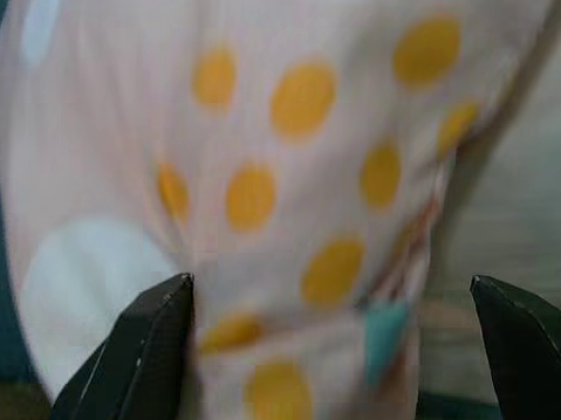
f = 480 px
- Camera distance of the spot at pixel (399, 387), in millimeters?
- approximately 103 mm
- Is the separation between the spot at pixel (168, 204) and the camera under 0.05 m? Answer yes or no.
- no
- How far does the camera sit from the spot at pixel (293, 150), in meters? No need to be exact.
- approximately 0.09 m
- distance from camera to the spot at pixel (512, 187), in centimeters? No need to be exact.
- approximately 16 cm
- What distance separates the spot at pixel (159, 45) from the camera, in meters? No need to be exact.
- approximately 0.11 m
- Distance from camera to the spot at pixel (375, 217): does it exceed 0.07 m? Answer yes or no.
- yes
